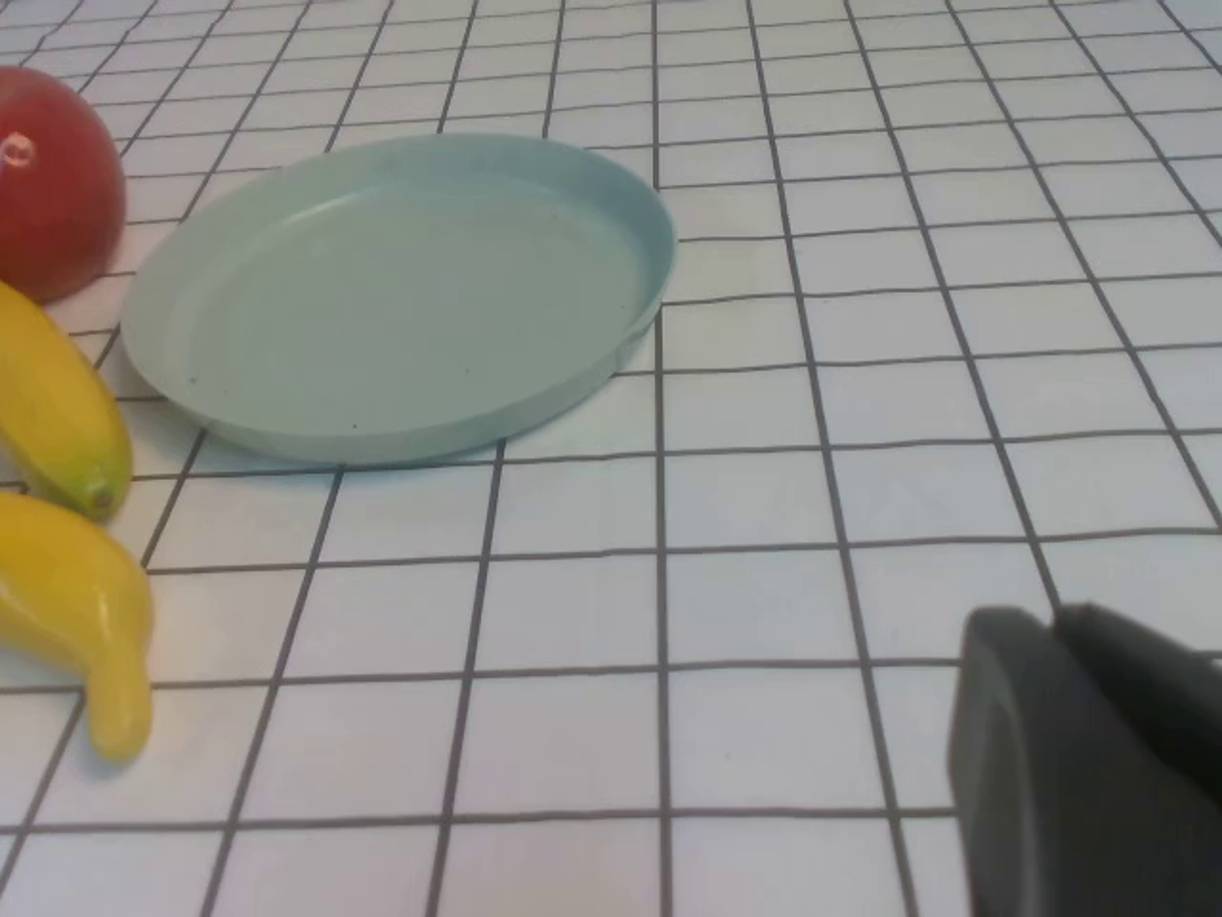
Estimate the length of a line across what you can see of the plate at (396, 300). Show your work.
Real size ≈ 17.7 cm
Opposite edges: (128, 355), (675, 246)
Size in pixels = √((675 − 128)² + (355 − 246)²) = 558 px
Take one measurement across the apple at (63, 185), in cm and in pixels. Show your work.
Real size ≈ 7.6 cm
Opposite edges: (63, 83), (63, 295)
Size in pixels = 295 − 83 = 212 px
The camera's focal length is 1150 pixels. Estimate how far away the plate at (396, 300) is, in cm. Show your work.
Distance from the camera = focal length × real size / size in pixels = 1150 × 17.7 / 558 = 36.5 cm
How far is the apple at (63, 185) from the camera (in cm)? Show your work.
Distance from the camera = focal length × real size / size in pixels = 1150 × 7.6 / 212 = 41.2 cm
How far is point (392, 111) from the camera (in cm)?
51.7
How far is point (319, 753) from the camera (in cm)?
26.6
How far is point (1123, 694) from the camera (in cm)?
9.6
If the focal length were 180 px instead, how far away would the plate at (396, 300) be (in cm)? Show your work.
Distance from the camera = focal length × real size / size in pixels = 180 × 17.7 / 558 = 5.7 cm
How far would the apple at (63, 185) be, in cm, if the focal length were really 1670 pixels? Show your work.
Distance from the camera = focal length × real size / size in pixels = 1670 × 7.6 / 212 = 59.9 cm
